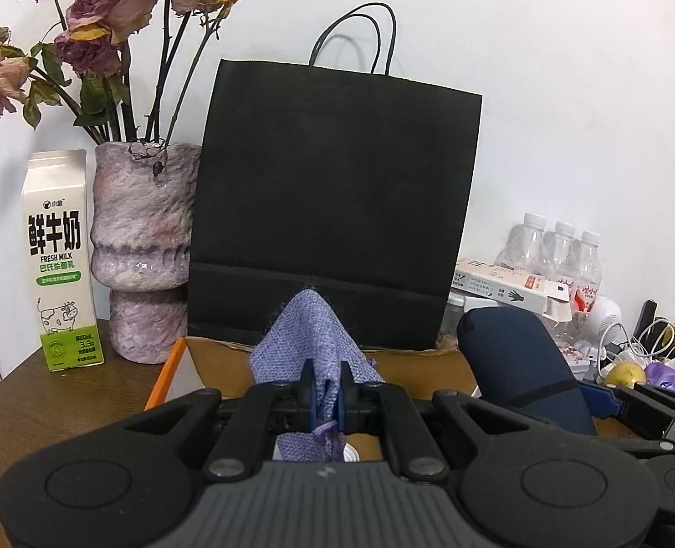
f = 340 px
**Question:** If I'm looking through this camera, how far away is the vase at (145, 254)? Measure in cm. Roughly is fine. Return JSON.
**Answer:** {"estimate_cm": 29}

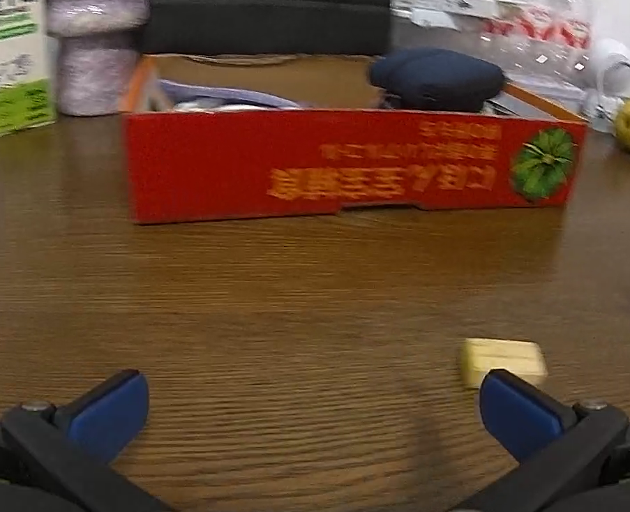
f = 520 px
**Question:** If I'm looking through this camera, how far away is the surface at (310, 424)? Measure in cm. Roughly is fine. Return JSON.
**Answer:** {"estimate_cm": 18}

